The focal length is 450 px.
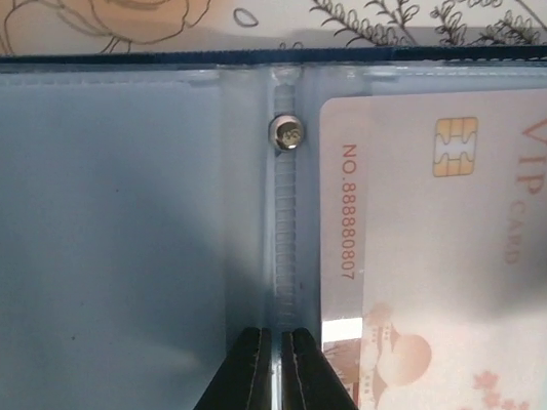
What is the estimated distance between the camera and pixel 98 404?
9.4 cm

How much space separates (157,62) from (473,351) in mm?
91

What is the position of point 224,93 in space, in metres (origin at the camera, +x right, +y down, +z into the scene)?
(-0.009, -0.020, 0.079)

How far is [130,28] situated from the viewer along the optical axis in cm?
7.7

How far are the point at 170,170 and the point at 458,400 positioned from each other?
0.274ft

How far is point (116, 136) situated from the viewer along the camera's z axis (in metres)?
0.079

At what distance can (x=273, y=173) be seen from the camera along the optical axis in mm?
83

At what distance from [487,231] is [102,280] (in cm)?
7.9

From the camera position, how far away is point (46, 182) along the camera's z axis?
0.260 ft

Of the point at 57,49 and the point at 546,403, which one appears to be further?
the point at 546,403

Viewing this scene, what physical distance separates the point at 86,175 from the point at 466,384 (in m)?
0.094

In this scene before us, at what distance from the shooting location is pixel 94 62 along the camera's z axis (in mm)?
77

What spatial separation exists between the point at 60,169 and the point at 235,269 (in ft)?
0.123

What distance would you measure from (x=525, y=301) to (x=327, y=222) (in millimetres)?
54

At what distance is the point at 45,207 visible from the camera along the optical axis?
8.1 centimetres

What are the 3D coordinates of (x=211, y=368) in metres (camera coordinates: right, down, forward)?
(-0.013, 0.034, 0.094)

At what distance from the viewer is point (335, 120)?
7.9 cm

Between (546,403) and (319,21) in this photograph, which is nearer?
(319,21)

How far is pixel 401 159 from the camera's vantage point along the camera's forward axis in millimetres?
84

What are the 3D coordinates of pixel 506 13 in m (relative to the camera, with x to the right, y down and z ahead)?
(0.049, -0.040, 0.091)

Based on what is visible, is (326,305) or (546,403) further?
(546,403)
